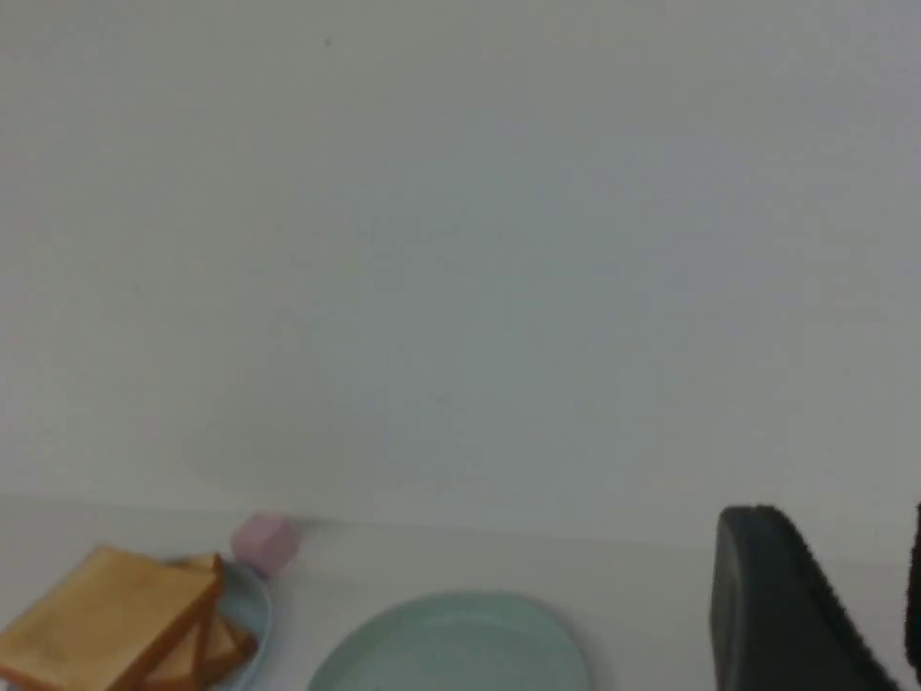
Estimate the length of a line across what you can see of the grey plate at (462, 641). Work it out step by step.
True span ≈ 16.5 cm
Edges: (343, 642), (573, 642)
Span in pixels = 573 - 343 = 230 px
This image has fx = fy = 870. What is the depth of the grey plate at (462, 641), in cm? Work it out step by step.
Depth = focal length × true span / span in pixels = 870 × 16.5 / 230 = 62.4 cm
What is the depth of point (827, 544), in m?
0.642
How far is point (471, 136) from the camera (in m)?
0.550
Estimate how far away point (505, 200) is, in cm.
56.6
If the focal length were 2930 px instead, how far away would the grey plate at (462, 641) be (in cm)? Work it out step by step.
Depth = focal length × true span / span in pixels = 2930 × 16.5 / 230 = 210.2 cm
